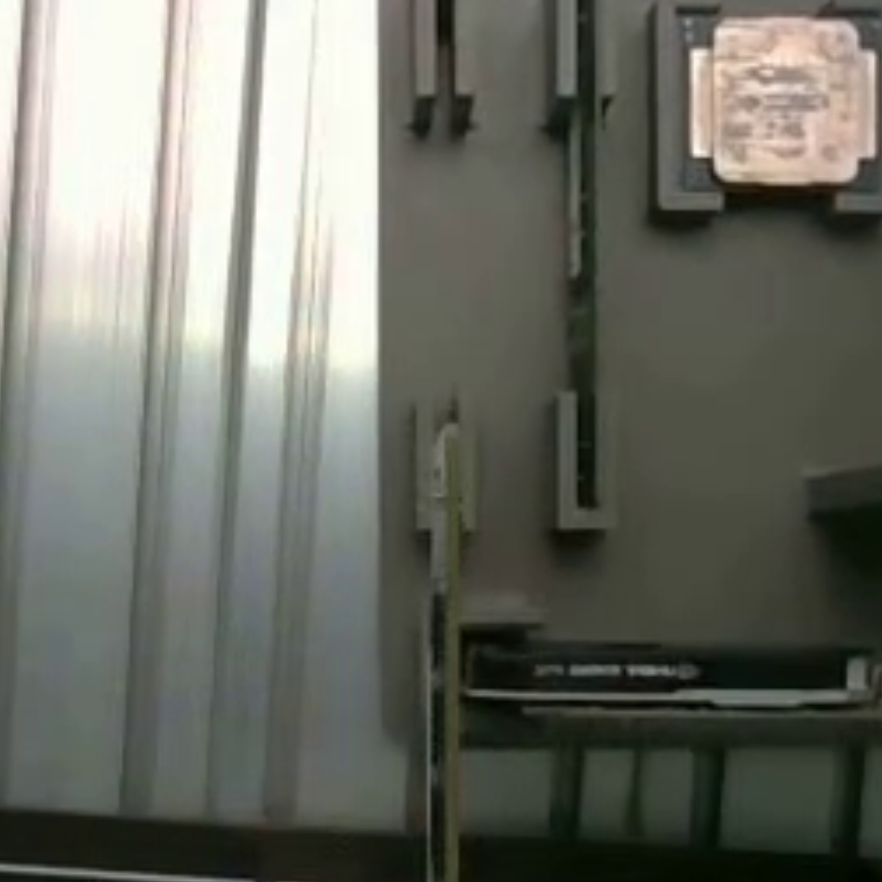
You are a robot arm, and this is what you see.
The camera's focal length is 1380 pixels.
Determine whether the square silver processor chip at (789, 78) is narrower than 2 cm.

No

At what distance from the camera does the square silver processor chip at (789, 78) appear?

Roughly 36 cm

